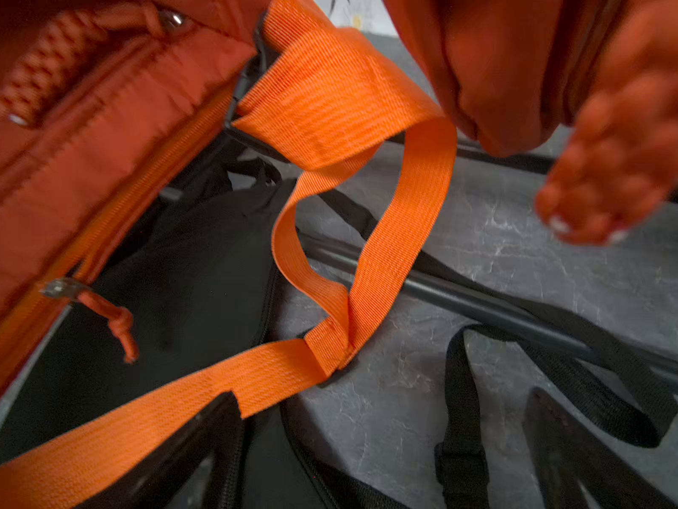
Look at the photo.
The side offset from the fingertips to the bright orange webbing strap at column 332, row 99 works out to two centimetres to the left.
Depth-wise, along the approach, the bright orange webbing strap at column 332, row 99 lies in front of the fingers by seven centimetres.
Viewed through the wrist-mounted camera, the bright orange webbing strap at column 332, row 99 is displaced vertically from the gripper's boresight by nine centimetres up.
